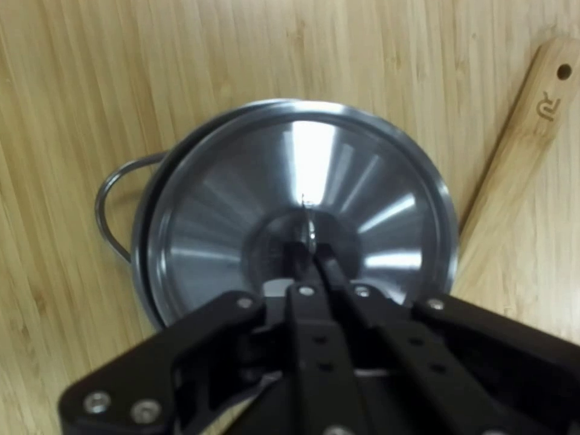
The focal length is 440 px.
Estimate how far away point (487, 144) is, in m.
0.24
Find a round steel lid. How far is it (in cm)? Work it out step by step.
Location: (308, 162)
Endpoints: (152, 219), (447, 193)
Size in pixels = √((447 − 152)² + (219 − 193)²) = 296 px
Actual size ≈ 11.2 cm
Distance = focal length × actual size / size in pixels = 440 × 11.2 / 296 = 16.6 cm
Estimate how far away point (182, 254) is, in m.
0.17
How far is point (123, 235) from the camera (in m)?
0.23
